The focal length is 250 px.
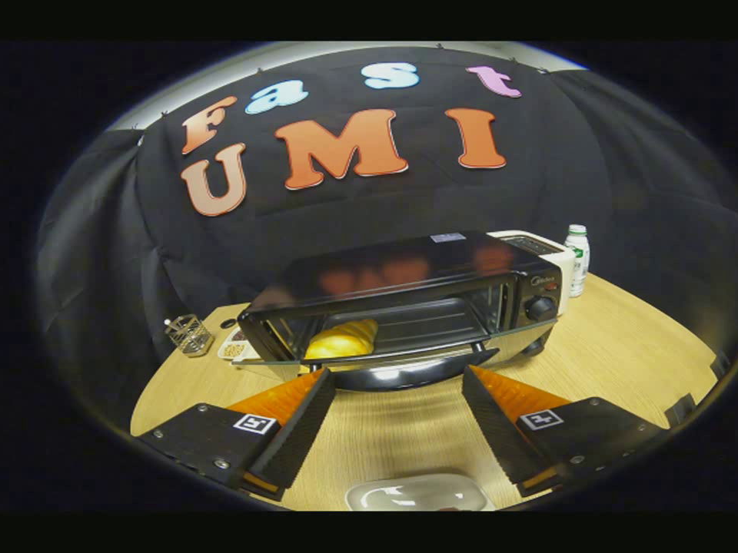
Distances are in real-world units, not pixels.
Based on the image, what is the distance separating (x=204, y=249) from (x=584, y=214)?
1.532 metres

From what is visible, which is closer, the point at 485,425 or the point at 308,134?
the point at 485,425

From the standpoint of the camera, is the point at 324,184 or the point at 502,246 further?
the point at 324,184

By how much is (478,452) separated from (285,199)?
886 mm

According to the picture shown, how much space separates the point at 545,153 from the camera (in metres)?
0.620

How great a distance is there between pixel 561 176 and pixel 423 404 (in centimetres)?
95.0

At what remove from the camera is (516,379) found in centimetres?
29.2

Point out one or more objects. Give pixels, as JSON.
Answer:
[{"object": "wooden table", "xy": [636, 338]}, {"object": "toaster oven", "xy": [407, 307]}]

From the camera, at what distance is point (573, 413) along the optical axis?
5.8cm

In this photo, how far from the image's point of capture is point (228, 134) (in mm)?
659

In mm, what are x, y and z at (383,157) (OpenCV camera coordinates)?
(37, -426, 704)

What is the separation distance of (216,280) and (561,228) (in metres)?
1.401

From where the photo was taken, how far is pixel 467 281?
23.9 cm

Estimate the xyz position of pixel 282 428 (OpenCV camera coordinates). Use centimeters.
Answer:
(-3.7, 6.9, 7.9)

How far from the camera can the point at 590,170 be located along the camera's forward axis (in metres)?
0.598

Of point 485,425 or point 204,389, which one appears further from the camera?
point 204,389

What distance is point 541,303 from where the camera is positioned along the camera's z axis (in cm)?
22.9

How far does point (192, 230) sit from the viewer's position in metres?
0.843
